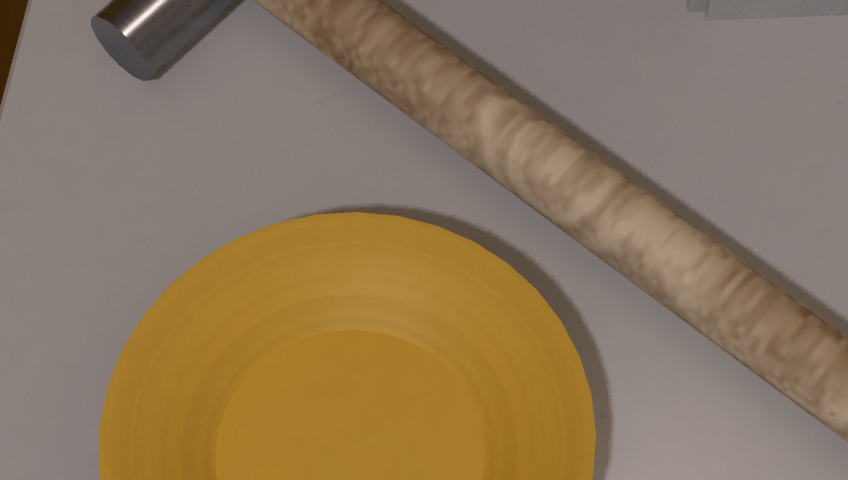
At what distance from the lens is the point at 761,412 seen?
56.8 centimetres

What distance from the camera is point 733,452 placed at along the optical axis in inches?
22.12

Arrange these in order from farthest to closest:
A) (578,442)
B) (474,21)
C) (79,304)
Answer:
(474,21)
(79,304)
(578,442)

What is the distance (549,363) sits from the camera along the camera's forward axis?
556 mm

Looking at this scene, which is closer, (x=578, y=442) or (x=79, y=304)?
(x=578, y=442)

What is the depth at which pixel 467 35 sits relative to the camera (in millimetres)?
631

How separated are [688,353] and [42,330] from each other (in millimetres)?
197

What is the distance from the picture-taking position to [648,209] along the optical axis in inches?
22.49

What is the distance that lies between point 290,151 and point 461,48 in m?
0.067

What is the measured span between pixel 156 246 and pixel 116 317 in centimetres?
2.7

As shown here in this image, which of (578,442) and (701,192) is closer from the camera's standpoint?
(578,442)

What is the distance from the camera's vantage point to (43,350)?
58.0 cm

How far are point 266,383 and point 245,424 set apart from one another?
0.047 feet

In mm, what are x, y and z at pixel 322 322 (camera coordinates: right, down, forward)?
(-31, 25, 577)

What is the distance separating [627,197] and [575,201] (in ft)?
0.051

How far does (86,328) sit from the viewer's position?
583mm

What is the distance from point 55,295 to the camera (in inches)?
23.18

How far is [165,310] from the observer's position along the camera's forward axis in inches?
22.17

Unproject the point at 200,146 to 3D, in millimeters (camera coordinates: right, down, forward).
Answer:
(-72, -30, 613)

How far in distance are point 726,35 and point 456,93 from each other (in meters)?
0.100

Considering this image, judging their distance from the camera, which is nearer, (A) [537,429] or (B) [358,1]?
(A) [537,429]

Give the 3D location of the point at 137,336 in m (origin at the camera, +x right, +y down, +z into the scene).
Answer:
(-0.084, 0.028, 0.559)

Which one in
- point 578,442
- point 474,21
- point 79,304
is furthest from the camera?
point 474,21
